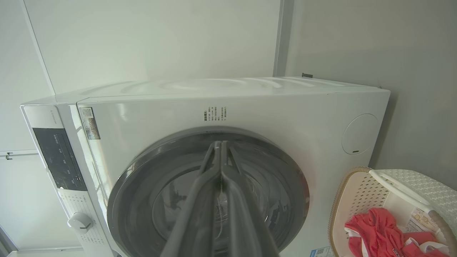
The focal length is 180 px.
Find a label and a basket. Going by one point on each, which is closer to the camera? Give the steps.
Label: pixel (215, 113), depth: about 37.3 cm
Basket: pixel (400, 190), depth: about 30.0 cm
Compare the depths: 30.0 < 37.3
Answer: basket
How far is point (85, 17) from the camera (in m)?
0.715
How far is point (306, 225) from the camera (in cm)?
57.1
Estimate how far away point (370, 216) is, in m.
0.414
